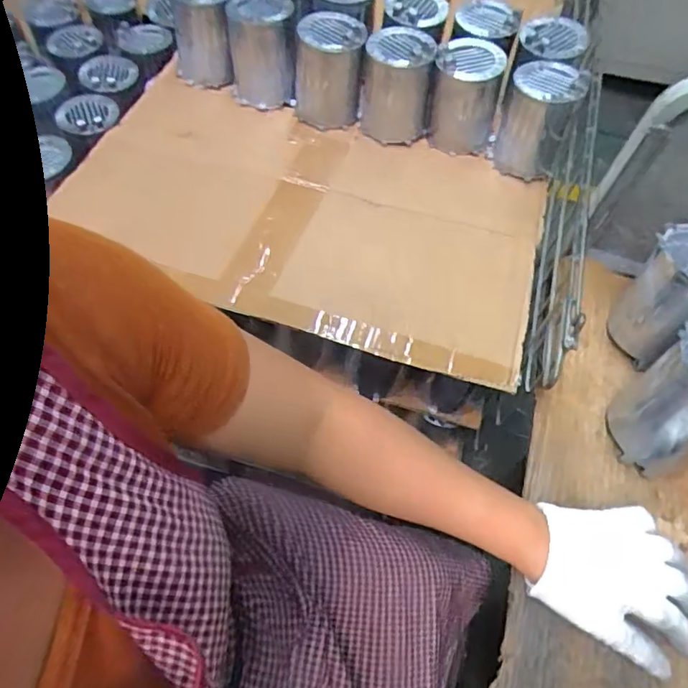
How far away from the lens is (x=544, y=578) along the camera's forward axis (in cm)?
43.4

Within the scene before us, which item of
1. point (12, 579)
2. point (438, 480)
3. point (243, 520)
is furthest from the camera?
point (243, 520)

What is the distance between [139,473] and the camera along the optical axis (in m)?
0.290

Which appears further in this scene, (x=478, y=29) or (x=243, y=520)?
(x=478, y=29)

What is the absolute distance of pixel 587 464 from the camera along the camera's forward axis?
0.513 m

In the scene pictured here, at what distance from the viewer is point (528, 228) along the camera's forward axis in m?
0.666

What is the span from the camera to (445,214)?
2.216 feet

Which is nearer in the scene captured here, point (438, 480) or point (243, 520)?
point (438, 480)

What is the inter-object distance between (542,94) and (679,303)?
0.990ft

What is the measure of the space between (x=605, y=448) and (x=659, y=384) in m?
0.089

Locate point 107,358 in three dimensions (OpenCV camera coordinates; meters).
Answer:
(-0.123, 0.007, 0.277)

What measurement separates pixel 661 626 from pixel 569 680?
0.083m

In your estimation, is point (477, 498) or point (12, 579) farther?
point (477, 498)

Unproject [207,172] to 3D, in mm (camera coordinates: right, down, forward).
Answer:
(-179, -225, 700)

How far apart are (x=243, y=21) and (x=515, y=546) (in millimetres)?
682

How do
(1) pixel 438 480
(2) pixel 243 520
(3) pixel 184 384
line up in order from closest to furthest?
(3) pixel 184 384
(1) pixel 438 480
(2) pixel 243 520

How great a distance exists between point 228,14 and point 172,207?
0.259 m

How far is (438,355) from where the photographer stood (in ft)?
1.879

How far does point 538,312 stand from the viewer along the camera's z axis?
591 millimetres

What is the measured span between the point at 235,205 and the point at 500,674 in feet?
1.902

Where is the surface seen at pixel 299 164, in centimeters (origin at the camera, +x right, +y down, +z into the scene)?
(-6.0, -23.9, 71.2)

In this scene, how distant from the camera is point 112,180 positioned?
0.674 m

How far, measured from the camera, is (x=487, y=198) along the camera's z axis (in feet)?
2.271
